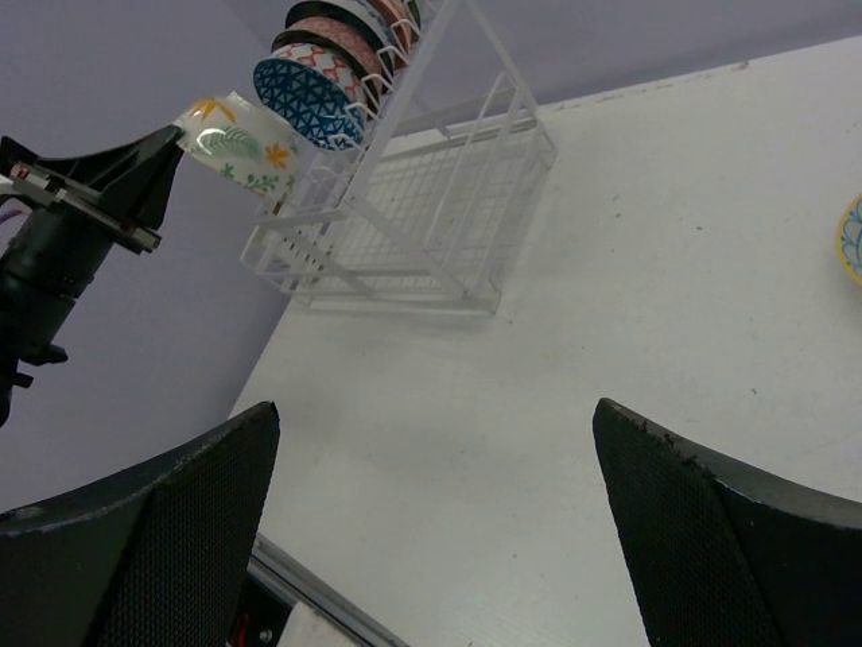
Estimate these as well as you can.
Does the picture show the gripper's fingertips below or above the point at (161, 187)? below
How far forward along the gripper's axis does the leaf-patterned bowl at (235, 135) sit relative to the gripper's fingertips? 29.0 centimeters
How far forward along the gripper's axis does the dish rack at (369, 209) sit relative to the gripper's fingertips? 31.1 centimeters
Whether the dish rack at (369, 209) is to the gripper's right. no
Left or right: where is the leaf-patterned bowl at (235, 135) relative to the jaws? left
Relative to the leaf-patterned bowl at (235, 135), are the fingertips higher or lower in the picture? lower
